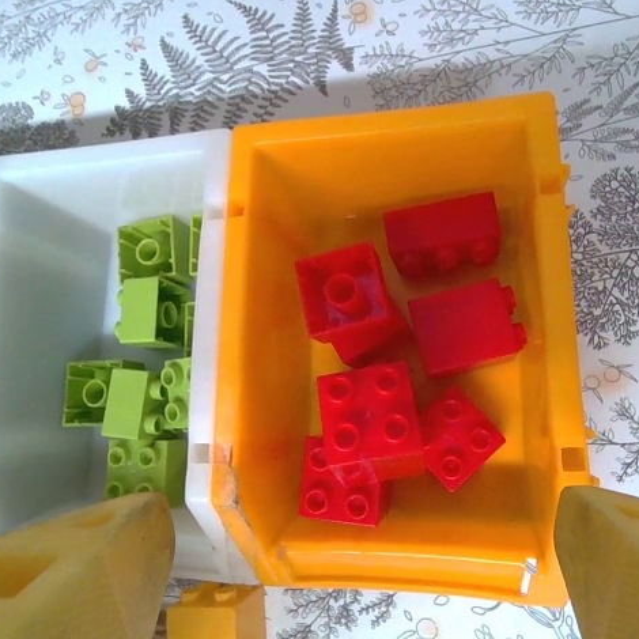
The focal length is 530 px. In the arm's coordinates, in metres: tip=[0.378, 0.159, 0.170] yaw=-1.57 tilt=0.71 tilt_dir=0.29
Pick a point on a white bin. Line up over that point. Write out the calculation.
White bin: at (41, 299)
Going straight down, the gripper lands at: (435, 471)
Offset right in the image: about -0.178 m
Offset up in the image: about 0.078 m
Image right, in the arm's axes = (cos(yaw), sin(yaw)) = (cos(-1.57), sin(-1.57)) = (0.001, -1.000)
Image up, in the arm's axes = (-sin(yaw), cos(yaw)) = (1.000, 0.001)
Move = offset right * image right + offset up * image up = -0.178 * (0.001, -1.000) + 0.078 * (1.000, 0.001) = (0.078, 0.178) m
Target = tip + move = (0.378, 0.159) + (0.078, 0.178) = (0.456, 0.337) m
Length of the move = sqrt(0.078^2 + 0.178^2) = 0.194 m
Already lined up (within 0.02 m)? 0.194 >= 0.02, so no
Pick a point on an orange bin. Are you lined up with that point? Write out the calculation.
Orange bin: at (258, 326)
Going straight down, the gripper lands at: (435, 471)
Offset right in the image: about -0.059 m
Offset up in the image: about 0.054 m
Image right, in the arm's axes = (cos(yaw), sin(yaw)) = (cos(-1.57), sin(-1.57)) = (0.001, -1.000)
Image up, in the arm's axes = (-sin(yaw), cos(yaw)) = (1.000, 0.001)
Move = offset right * image right + offset up * image up = -0.059 * (0.001, -1.000) + 0.054 * (1.000, 0.001) = (0.054, 0.059) m
Target = tip + move = (0.378, 0.159) + (0.054, 0.059) = (0.432, 0.218) m
Length of the move = sqrt(0.054^2 + 0.059^2) = 0.080 m
Lined up (within 0.02 m)? 0.080 >= 0.02, so no
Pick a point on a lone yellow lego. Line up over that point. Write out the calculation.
Lone yellow lego: at (218, 615)
Going straight down, the gripper lands at: (435, 471)
Offset right in the image: about -0.092 m
Offset up in the image: about -0.058 m
Image right, in the arm's axes = (cos(yaw), sin(yaw)) = (cos(-1.57), sin(-1.57)) = (0.001, -1.000)
Image up, in the arm's axes = (-sin(yaw), cos(yaw)) = (1.000, 0.001)
Move = offset right * image right + offset up * image up = -0.092 * (0.001, -1.000) + (-0.058) * (1.000, 0.001) = (-0.058, 0.092) m
Target = tip + move = (0.378, 0.159) + (-0.058, 0.092) = (0.320, 0.251) m
Length of the move = sqrt((-0.058)^2 + 0.092^2) = 0.109 m
Already lined up (within 0.02 m)? 0.109 >= 0.02, so no
